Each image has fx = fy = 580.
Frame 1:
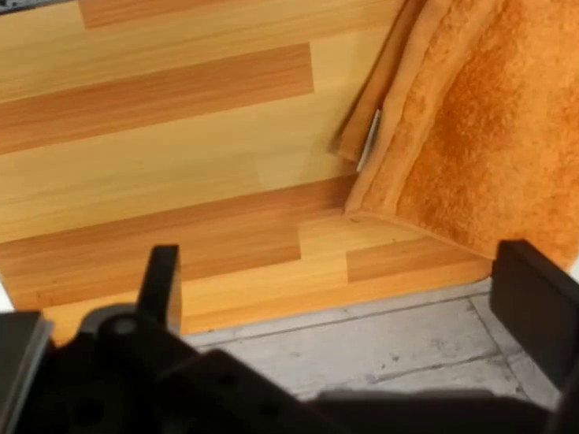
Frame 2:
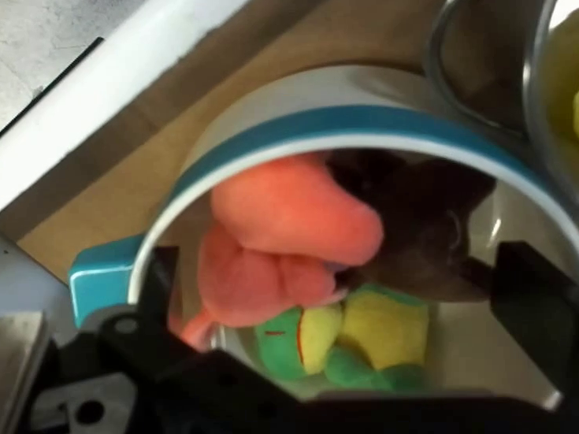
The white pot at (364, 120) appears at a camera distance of 0.135 m.
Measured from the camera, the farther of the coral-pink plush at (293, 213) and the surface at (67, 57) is the surface at (67, 57).
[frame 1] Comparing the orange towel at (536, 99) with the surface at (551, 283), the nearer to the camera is the surface at (551, 283).
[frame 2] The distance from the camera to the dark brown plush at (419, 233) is 0.165 m.
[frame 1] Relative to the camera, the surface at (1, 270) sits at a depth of 0.368 m.
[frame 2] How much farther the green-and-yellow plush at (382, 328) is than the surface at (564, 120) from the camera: 0.031 m.
